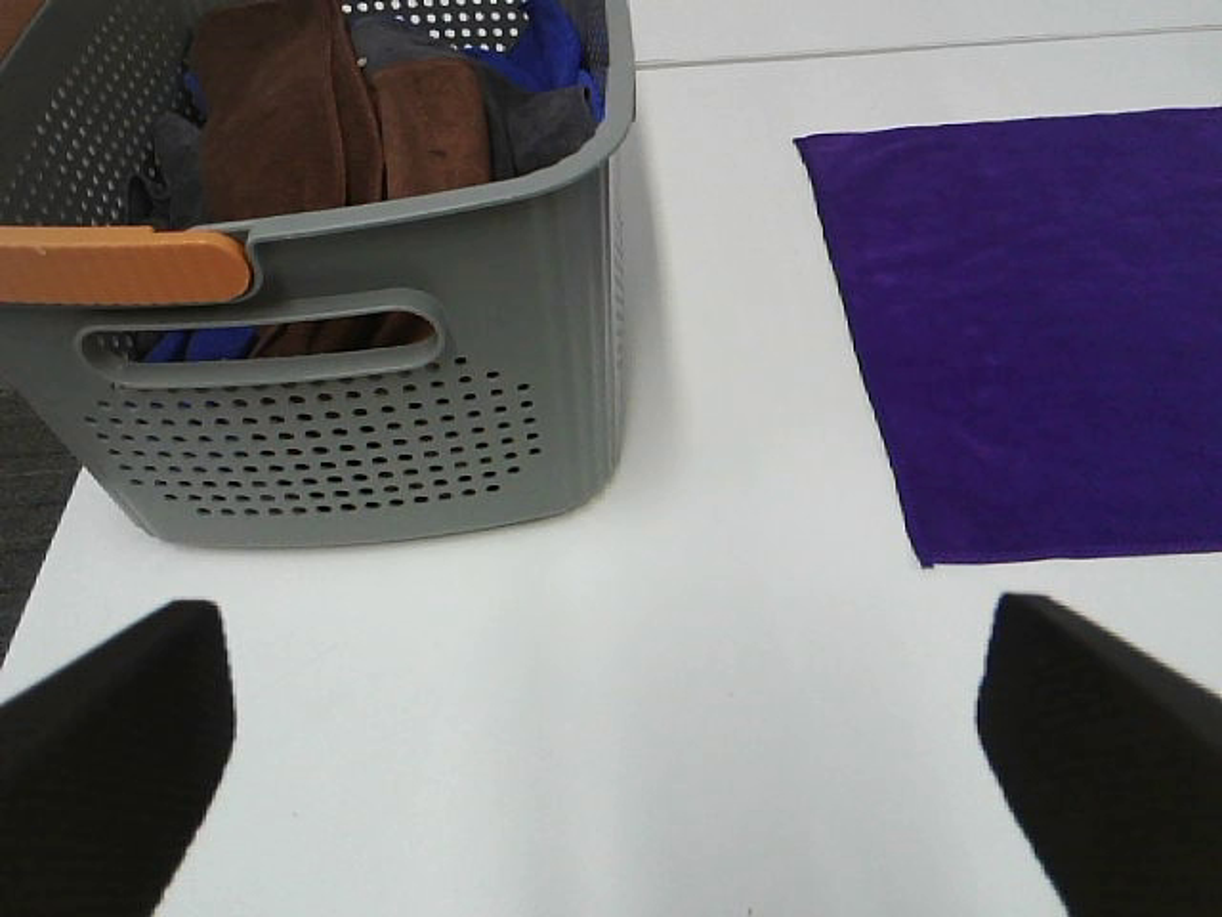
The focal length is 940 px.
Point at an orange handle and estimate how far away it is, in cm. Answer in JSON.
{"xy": [115, 264], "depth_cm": 28.3}
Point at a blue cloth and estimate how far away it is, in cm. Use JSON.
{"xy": [556, 39], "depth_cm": 54.3}
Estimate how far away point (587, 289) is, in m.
0.330
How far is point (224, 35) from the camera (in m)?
0.523
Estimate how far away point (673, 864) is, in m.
0.340
